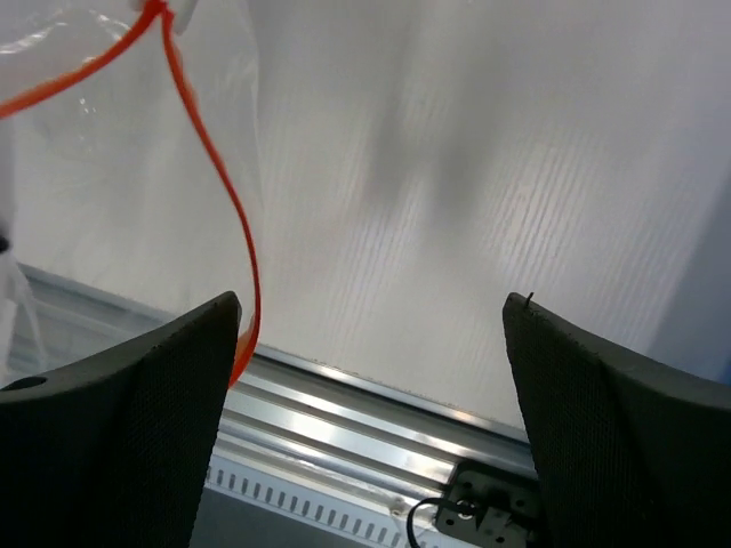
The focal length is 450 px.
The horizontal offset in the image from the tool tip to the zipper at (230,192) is 0.094 meters to the left.
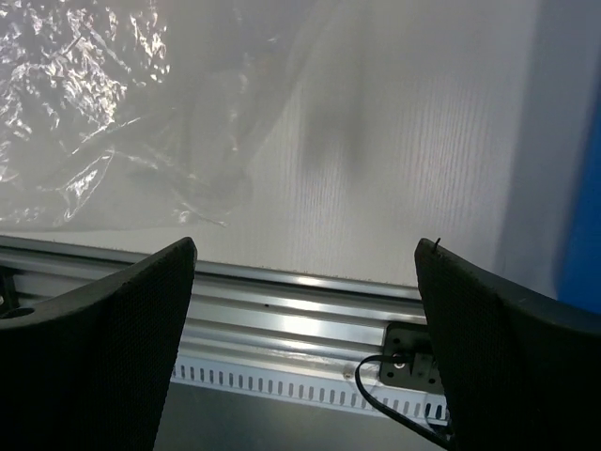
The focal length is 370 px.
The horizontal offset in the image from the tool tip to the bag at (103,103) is 0.183 meters to the left.
